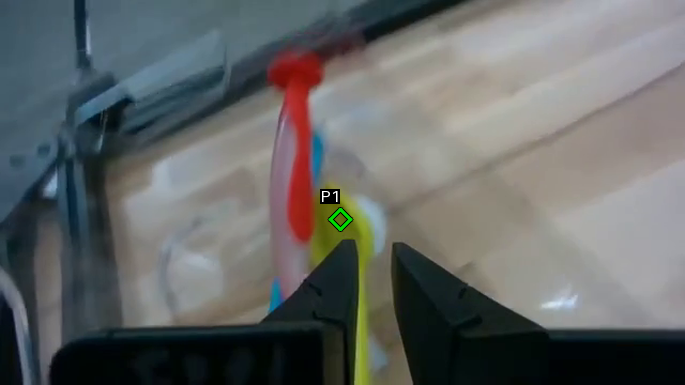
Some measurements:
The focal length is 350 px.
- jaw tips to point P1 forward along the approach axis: 4 cm
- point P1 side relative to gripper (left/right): left
